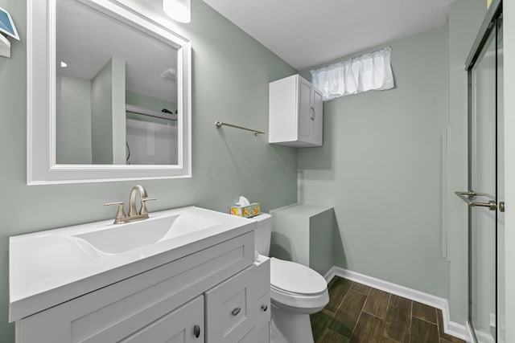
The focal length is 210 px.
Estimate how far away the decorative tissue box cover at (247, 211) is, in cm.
161.2
